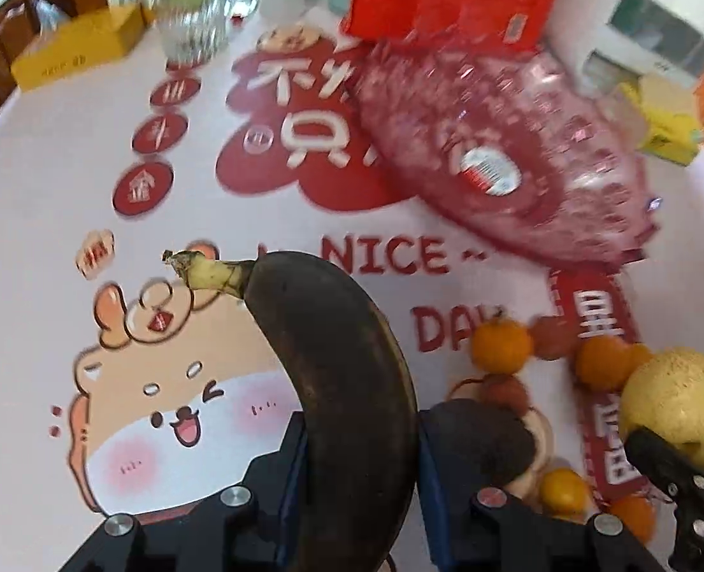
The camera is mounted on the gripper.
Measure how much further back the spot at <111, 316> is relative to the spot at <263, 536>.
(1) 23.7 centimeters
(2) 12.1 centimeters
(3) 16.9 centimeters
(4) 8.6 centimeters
(3)
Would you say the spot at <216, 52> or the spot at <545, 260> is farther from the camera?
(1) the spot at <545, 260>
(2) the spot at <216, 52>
(2)
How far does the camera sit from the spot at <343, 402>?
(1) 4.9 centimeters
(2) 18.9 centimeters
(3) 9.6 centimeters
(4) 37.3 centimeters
(3)
